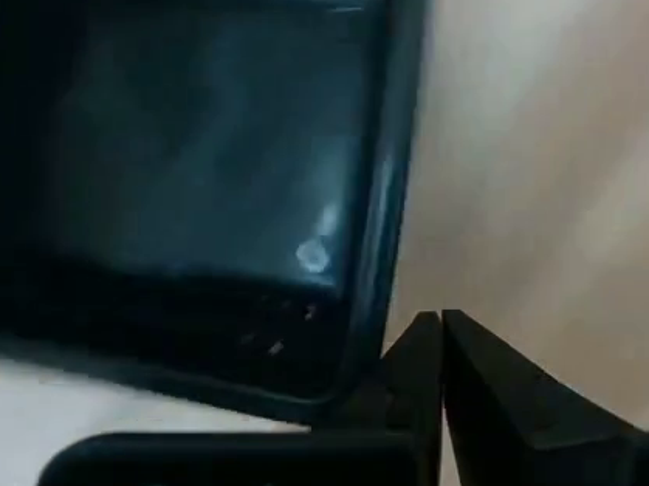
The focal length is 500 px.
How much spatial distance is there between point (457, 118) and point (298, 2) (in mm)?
59

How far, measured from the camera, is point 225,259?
15.7 cm

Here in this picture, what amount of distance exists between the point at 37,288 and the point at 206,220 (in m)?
0.056

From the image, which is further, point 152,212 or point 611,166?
point 152,212

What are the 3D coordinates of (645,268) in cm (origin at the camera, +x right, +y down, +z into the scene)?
(9.2, 0.7, 13.3)

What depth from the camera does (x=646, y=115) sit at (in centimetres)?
13.4

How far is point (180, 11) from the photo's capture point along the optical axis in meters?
0.159

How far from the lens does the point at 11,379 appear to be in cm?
17.7

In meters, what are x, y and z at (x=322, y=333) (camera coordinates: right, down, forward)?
(0.000, 0.026, 0.144)

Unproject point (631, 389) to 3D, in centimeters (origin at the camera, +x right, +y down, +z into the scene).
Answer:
(8.8, 4.2, 13.3)

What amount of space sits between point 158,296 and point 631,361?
141 mm

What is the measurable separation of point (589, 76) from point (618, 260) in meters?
0.055

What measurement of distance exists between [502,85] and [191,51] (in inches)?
3.73

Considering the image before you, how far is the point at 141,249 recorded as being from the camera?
6.39 inches

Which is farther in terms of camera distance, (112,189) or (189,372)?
(112,189)

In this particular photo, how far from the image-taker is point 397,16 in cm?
14.3

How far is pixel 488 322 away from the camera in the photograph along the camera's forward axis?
0.468 feet

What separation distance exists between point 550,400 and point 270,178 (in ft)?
0.359

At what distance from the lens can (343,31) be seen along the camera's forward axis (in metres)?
0.149

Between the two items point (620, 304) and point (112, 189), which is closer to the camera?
point (620, 304)

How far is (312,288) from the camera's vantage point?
0.495 ft
